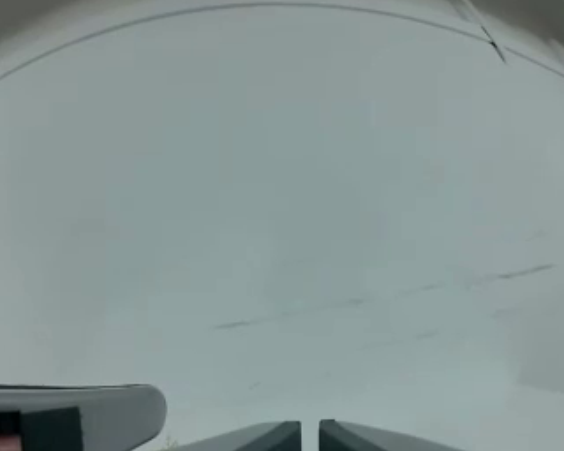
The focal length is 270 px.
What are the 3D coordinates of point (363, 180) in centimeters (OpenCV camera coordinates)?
(18.8, -10.9, 61.4)

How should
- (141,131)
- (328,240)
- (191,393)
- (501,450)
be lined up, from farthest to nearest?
(141,131) → (328,240) → (191,393) → (501,450)

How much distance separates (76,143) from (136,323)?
19.85 inches

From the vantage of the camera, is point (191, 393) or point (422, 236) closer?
point (191, 393)

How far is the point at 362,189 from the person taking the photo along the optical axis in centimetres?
60.5

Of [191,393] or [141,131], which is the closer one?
[191,393]

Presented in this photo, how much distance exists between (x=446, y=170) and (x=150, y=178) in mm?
729

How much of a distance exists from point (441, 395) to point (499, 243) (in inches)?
16.92

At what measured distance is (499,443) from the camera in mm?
263

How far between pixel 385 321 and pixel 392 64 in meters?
0.786

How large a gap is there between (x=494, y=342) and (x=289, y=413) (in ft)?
1.717

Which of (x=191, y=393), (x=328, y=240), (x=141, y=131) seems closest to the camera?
(x=191, y=393)

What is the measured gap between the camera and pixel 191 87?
27.40 inches

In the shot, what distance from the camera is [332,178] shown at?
61.0 cm

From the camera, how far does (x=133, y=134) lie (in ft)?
2.086

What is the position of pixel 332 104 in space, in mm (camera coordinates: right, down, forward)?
(125, -320, 694)

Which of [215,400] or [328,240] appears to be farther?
[328,240]

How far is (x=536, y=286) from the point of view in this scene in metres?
0.551

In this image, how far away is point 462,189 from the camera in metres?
0.633

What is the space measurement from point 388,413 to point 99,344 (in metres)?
0.620

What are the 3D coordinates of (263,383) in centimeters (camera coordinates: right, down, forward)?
(-4.0, 29.5, 44.5)

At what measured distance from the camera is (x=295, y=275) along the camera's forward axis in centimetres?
52.4

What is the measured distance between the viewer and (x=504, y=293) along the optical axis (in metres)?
0.536
